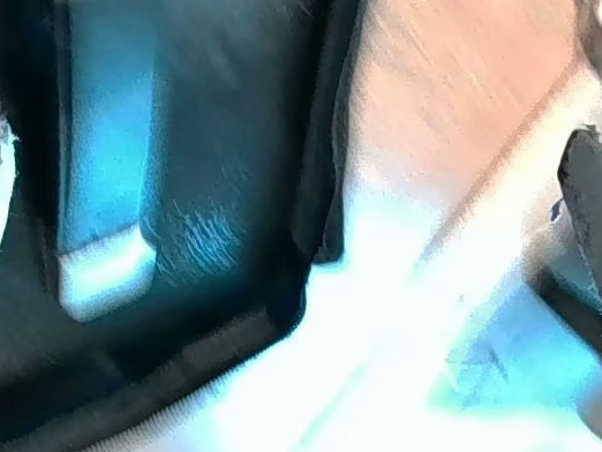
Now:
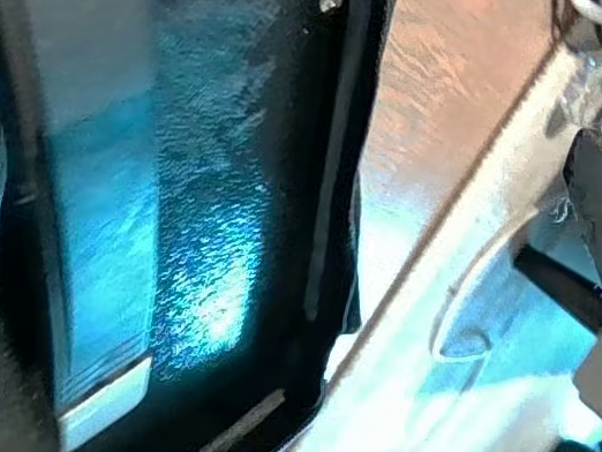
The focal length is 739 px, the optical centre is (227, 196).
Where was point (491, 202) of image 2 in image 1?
[509, 220]
